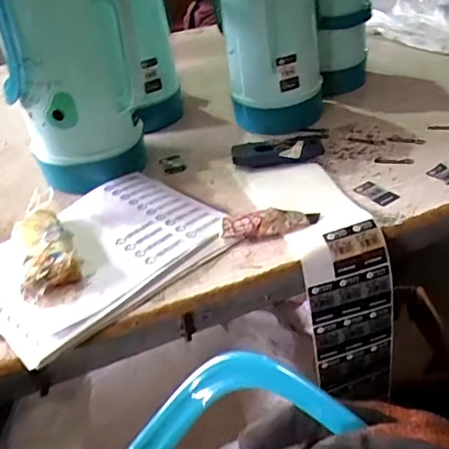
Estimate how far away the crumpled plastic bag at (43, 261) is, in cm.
55.1
